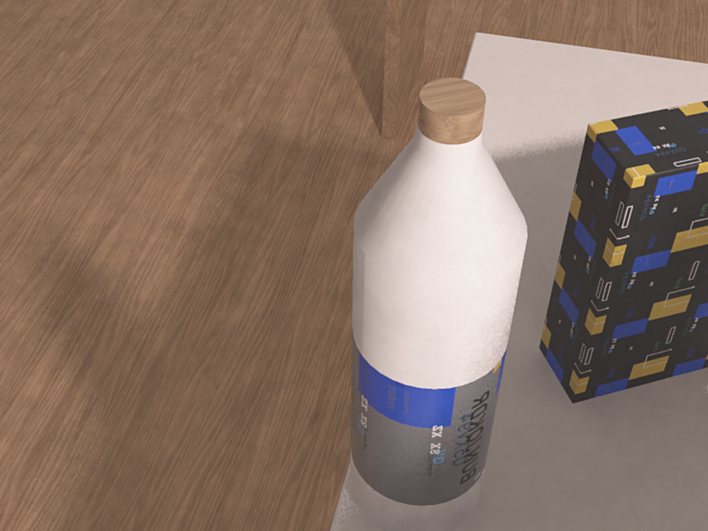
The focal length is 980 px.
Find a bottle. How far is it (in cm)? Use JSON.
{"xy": [431, 318], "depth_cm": 48.4}
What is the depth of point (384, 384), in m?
0.534
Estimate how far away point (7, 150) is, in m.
2.405
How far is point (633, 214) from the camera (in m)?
0.583
